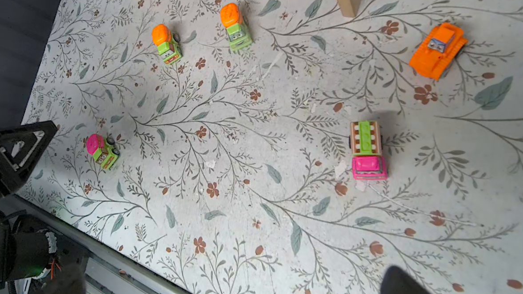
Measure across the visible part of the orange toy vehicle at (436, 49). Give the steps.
Real size ~ 2.9 cm
Edges: (425, 40), (451, 60)
Size in pixels = sqrt((451 - 425)**2 + (60 - 40)**2) = 33 px
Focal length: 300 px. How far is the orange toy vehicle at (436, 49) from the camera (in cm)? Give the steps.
Distance from the camera = focal length * real size / size in pixels = 300 * 2.9 / 33 = 26.4 cm
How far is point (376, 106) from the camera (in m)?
0.303
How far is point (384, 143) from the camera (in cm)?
29.1
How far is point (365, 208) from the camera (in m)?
0.286
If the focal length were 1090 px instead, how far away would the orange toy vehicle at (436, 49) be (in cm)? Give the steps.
Distance from the camera = focal length * real size / size in pixels = 1090 * 2.9 / 33 = 95.8 cm
